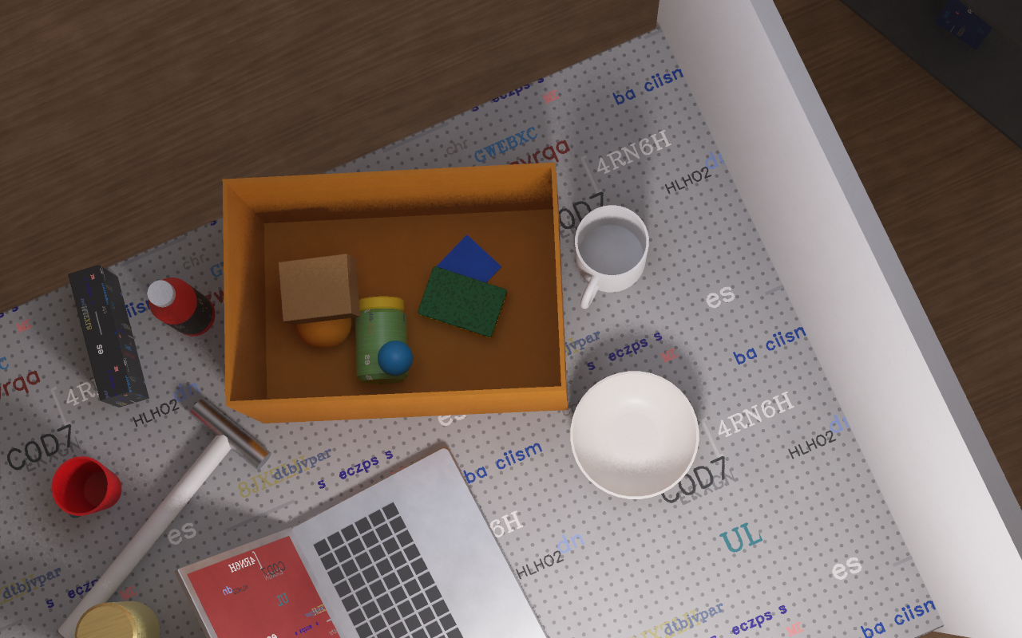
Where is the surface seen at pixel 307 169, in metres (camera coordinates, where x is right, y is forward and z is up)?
(-0.344, 2.754, 0.253)

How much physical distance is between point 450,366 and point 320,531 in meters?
0.259

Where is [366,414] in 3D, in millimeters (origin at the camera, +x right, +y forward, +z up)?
(-175, 1972, -116)

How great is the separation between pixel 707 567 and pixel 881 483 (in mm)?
233

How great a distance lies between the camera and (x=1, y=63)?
2.808 meters

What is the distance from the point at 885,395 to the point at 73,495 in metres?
0.979

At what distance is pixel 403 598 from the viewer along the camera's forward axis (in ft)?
6.497

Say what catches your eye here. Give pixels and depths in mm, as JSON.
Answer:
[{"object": "bottle", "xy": [180, 306], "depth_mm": 1927}, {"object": "hammer", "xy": [172, 503], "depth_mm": 1998}]

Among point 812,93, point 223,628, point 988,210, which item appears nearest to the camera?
point 812,93

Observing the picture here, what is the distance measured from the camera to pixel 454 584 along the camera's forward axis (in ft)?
6.499

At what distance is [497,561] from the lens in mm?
1983

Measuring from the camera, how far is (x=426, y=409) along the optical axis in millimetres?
1945

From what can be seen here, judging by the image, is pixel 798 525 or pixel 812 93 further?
pixel 798 525

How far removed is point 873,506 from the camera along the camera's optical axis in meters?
1.985

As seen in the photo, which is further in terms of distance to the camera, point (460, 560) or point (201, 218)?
point (201, 218)

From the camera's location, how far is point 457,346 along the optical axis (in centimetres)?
203.5

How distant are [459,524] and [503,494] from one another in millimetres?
66

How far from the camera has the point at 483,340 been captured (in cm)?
203.5
